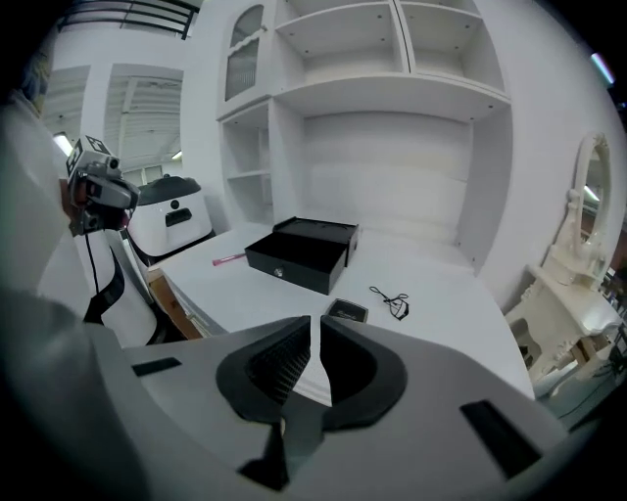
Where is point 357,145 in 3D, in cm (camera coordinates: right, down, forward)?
(17.6, -40.9, 51.8)

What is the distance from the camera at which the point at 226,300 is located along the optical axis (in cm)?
27.6

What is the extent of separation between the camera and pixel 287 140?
0.476m

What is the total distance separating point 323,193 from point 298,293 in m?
0.501

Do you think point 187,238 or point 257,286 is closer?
point 257,286

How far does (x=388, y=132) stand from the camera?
17.63 inches

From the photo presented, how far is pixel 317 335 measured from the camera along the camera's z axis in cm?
21.7

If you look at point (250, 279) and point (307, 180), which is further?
point (307, 180)

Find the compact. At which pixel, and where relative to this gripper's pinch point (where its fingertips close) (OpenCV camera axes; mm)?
(346,312), offset (62, 59, 129)

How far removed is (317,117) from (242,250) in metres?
0.637

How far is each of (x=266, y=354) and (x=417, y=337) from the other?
0.850 ft

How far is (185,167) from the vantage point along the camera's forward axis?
1.097 metres

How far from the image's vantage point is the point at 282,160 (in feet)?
1.586

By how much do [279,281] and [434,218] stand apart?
0.616 m

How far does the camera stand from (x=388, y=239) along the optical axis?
54.0 centimetres

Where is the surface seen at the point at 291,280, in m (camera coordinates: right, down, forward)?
(-0.050, 0.077, 0.328)

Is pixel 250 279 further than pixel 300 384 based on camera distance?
Yes

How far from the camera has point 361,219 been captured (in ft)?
2.060
